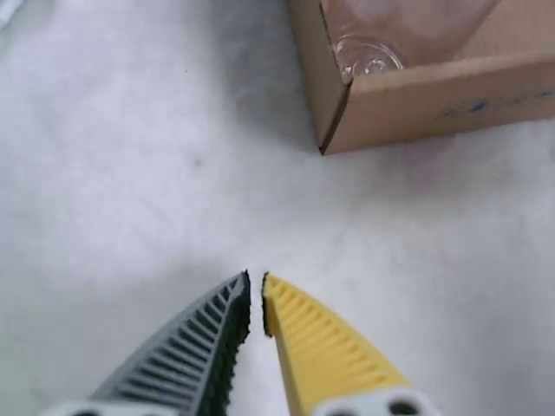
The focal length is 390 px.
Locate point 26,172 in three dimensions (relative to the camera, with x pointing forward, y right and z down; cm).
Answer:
(14.9, -9.5, -1.4)

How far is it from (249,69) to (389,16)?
6.3cm

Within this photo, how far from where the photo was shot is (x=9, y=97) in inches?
6.03

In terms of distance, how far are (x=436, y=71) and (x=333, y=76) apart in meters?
0.027

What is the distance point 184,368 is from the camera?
8.7 centimetres

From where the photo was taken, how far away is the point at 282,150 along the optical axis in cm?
15.6

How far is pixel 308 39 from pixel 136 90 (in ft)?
0.234

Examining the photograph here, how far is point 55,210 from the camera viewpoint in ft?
0.481

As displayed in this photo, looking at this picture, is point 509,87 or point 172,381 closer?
point 172,381

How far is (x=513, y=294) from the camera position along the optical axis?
151 millimetres

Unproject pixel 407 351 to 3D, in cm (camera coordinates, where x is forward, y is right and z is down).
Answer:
(14.5, 4.8, 5.2)

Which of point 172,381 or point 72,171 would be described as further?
point 72,171

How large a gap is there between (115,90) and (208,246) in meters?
0.073

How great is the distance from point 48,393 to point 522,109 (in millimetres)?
197

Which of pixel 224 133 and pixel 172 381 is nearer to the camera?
pixel 172 381

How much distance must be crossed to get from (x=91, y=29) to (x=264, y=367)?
0.150 metres

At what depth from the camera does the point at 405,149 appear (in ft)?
0.522

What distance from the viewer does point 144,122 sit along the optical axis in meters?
0.155

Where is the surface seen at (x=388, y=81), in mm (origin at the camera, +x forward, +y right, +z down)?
(104, 29, -34)

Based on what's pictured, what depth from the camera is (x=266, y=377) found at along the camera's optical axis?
5.53 inches

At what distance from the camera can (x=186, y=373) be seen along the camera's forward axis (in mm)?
88
